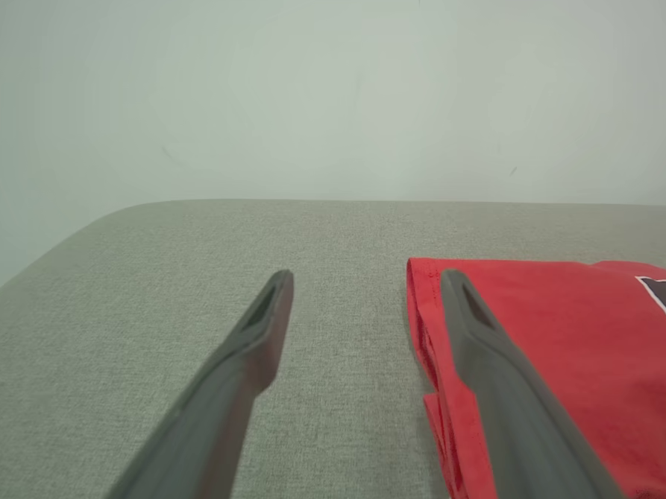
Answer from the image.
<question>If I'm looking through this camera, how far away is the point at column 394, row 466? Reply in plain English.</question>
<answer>The scene depth at the point at column 394, row 466 is 6.8 inches.</answer>
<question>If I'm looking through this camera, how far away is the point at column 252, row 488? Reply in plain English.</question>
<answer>The scene depth at the point at column 252, row 488 is 6.7 inches.</answer>
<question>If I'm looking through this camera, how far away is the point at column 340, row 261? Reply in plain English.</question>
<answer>The scene depth at the point at column 340, row 261 is 12.9 inches.</answer>
